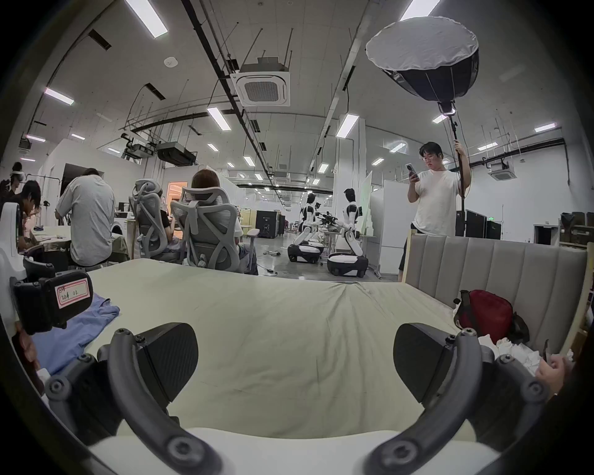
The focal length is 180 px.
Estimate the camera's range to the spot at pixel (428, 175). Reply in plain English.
I'd say 1.27 metres.
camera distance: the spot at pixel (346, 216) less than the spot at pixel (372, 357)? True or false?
false
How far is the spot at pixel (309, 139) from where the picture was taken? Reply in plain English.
Its depth is about 6.82 metres.
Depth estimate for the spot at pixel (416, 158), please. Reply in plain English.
Its depth is about 6.39 metres.
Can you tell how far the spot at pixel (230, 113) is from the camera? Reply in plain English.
The camera is 3.61 metres from the spot at pixel (230, 113).
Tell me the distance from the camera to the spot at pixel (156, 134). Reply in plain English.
The spot at pixel (156, 134) sits about 4.92 metres away.
